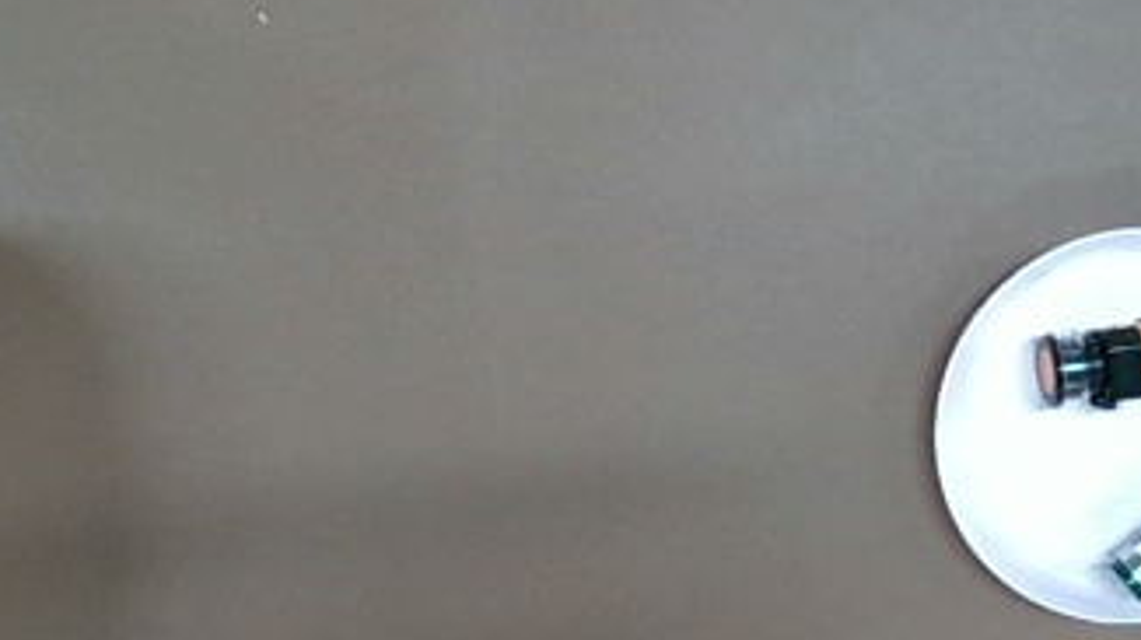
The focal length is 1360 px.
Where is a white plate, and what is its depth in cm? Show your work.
Pixel: (1048, 487)
Opposite edges: (1135, 229), (1135, 620)
Size in the image = 620 - 229 = 391 px
Physical size ~ 18.3 cm
Depth = focal length * physical size / size in the image = 1360 * 18.3 / 391 = 63.7 cm
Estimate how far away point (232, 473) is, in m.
0.659
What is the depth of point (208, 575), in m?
0.668
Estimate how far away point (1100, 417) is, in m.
0.637
